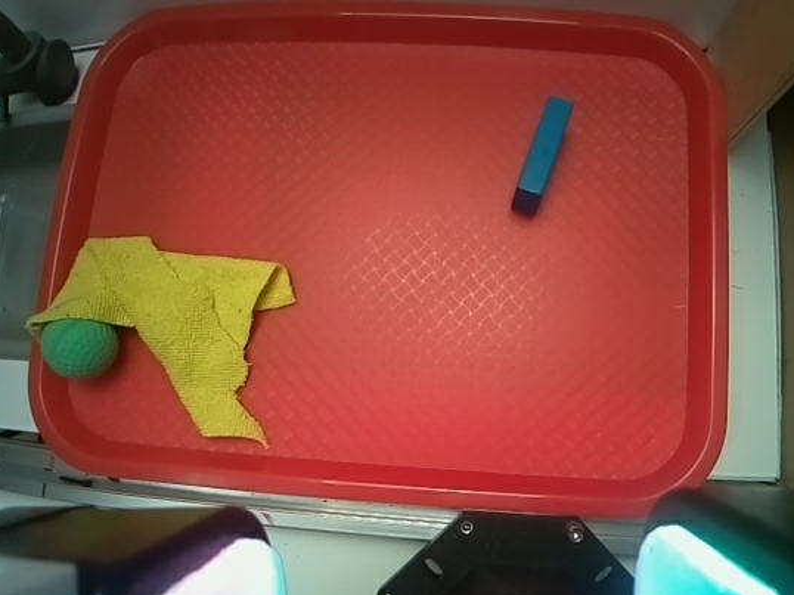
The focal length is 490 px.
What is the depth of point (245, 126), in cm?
31.0
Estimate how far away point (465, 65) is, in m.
0.313
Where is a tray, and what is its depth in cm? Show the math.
Pixel: (439, 479)
Opposite edges: (50, 231), (726, 273)
Span in pixels = √((726 - 50)² + (273 - 231)²) = 677 px
Actual span ≈ 41.7 cm
Depth = focal length × actual span / span in pixels = 490 × 41.7 / 677 = 30.2 cm
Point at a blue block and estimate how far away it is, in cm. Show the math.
Pixel: (542, 155)
Opposite edges: (521, 215), (563, 100)
Span in pixels = √((563 - 521)² + (215 - 100)²) = 122 px
Actual span ≈ 7.3 cm
Depth = focal length × actual span / span in pixels = 490 × 7.3 / 122 = 29.3 cm
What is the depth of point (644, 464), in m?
0.281
